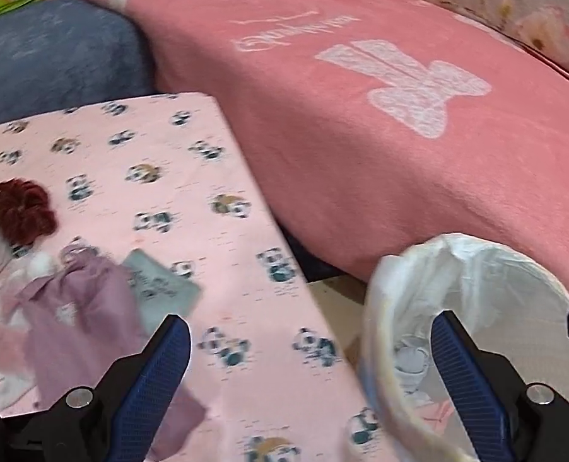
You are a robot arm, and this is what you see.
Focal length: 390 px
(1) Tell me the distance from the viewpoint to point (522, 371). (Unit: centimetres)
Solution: It's roughly 38.2 centimetres from the lens.
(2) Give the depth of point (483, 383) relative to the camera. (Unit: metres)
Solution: Approximately 0.080 metres.
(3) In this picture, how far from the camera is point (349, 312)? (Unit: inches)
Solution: It's about 22.6 inches away.
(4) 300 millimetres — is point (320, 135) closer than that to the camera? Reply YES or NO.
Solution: NO.
